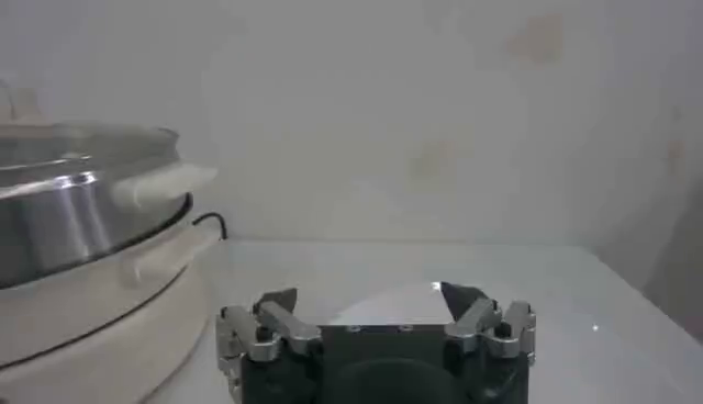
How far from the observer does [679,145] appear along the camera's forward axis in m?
0.547

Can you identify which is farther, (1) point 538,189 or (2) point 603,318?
(1) point 538,189

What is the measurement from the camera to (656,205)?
0.580 metres

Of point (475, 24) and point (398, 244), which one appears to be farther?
point (398, 244)

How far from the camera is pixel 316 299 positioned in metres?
0.465

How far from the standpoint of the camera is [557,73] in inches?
20.83

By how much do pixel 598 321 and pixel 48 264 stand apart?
1.723ft

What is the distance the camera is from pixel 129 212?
0.275 m

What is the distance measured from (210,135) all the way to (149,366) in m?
0.396

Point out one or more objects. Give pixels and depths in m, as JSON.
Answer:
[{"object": "plate", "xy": [386, 305], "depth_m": 0.432}]

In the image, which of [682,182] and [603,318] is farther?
[682,182]

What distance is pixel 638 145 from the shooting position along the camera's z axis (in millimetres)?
553

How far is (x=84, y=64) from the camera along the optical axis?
1.899 feet

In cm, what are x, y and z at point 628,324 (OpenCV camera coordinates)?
(31.6, 13.5, 40.7)

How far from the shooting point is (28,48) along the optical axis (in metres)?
0.577

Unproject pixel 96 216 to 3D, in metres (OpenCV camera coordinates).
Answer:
(-0.186, 0.007, 0.255)

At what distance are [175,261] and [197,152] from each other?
37.0cm

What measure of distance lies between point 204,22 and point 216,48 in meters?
0.041
